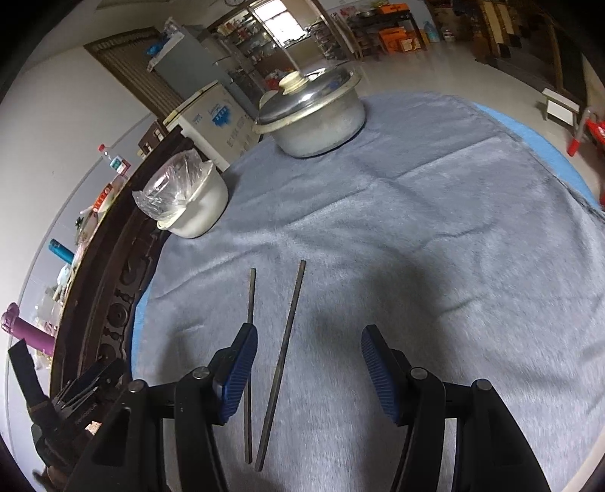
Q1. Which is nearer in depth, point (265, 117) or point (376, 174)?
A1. Point (376, 174) is nearer the lens.

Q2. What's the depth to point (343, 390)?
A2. It's 7.1 inches away.

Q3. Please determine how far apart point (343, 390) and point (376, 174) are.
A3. Around 10.3 inches.

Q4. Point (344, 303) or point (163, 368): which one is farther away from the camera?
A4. The more distant is point (163, 368).

